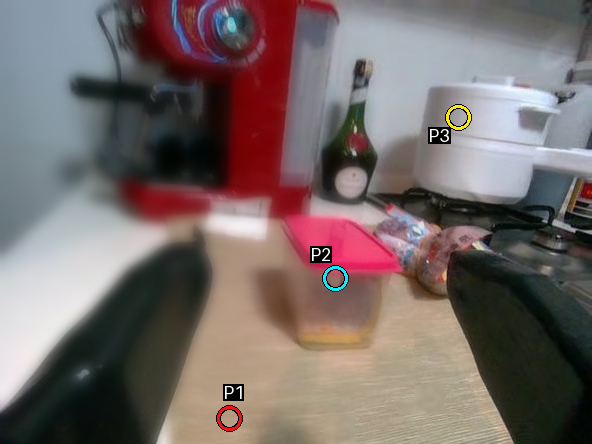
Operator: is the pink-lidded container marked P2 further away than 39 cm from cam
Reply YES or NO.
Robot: NO
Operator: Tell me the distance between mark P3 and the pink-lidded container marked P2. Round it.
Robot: Approximately 44 cm.
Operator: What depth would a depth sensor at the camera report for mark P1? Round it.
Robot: It's roughly 18 cm from the lens.
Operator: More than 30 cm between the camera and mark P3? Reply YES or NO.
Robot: YES
